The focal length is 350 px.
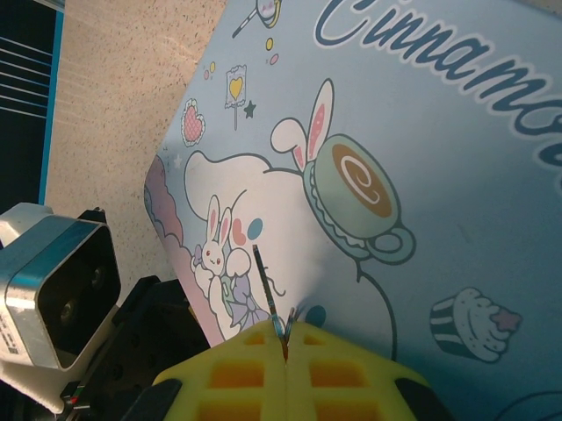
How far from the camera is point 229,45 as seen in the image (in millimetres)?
144

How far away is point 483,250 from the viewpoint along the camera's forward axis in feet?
0.248

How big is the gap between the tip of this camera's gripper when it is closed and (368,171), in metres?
0.052

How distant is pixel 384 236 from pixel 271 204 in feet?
0.136

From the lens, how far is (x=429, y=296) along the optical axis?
81 millimetres

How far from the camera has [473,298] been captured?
7.6 centimetres

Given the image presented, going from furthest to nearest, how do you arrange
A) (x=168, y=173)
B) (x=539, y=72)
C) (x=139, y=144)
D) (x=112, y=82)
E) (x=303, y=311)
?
(x=112, y=82) → (x=139, y=144) → (x=168, y=173) → (x=303, y=311) → (x=539, y=72)

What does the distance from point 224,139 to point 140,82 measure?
0.848 ft

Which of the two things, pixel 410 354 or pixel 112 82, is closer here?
pixel 410 354

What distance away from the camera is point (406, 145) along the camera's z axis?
0.090 meters

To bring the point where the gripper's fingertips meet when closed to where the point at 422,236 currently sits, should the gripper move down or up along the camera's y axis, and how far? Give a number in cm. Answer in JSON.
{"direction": "up", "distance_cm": 2.9}

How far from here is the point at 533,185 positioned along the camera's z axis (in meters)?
0.070

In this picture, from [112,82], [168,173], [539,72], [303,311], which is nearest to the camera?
[539,72]

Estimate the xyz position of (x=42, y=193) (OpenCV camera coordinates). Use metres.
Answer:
(-0.423, -0.036, 0.600)

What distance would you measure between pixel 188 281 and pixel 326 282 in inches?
2.57

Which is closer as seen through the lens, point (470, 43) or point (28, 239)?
point (470, 43)

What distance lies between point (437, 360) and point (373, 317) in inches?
0.69

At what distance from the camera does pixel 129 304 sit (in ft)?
0.570

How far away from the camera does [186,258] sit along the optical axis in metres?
0.143

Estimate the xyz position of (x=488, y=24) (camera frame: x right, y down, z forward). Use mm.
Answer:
(48, -44, 79)

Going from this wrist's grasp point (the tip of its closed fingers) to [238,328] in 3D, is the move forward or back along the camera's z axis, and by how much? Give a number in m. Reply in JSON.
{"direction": "forward", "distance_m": 0.022}

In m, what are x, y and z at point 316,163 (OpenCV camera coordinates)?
(0.011, -0.016, 0.108)

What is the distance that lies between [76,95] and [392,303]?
533mm

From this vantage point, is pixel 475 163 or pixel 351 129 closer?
pixel 475 163

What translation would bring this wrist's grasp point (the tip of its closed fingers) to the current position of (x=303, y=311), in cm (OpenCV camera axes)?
(0.5, -0.6, 0.7)

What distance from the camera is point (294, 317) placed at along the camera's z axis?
0.331 feet
